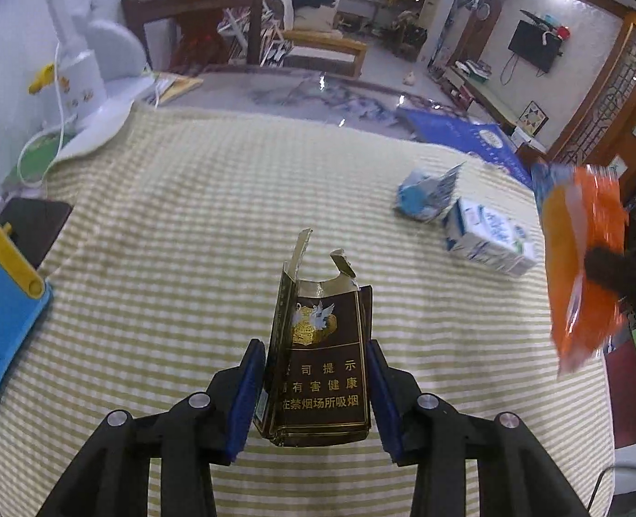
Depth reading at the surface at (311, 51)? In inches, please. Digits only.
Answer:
58.8
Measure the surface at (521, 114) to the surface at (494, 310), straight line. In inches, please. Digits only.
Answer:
122.0
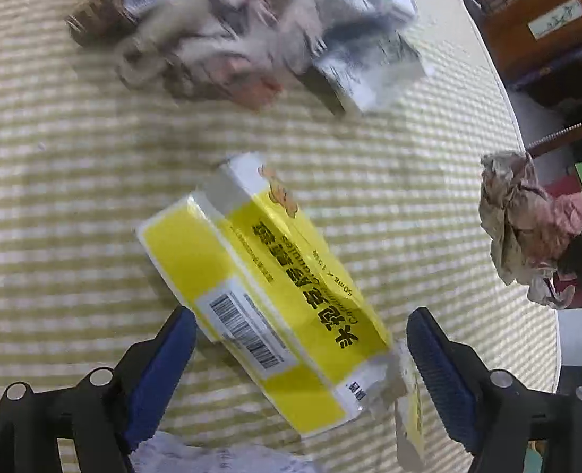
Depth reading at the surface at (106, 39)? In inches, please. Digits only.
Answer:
5.0
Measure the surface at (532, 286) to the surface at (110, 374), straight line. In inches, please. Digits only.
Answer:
6.3
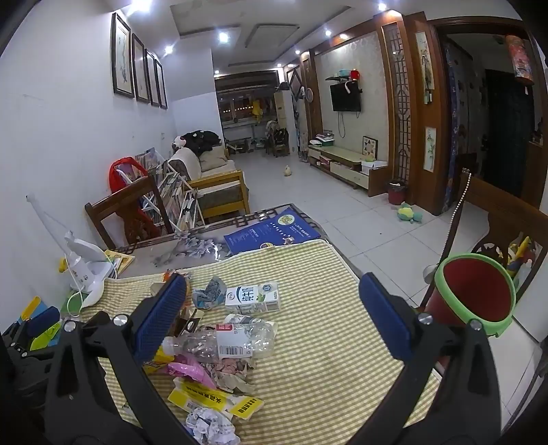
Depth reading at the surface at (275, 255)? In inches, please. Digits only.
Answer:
21.6
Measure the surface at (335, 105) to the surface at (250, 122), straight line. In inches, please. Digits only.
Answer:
128.6
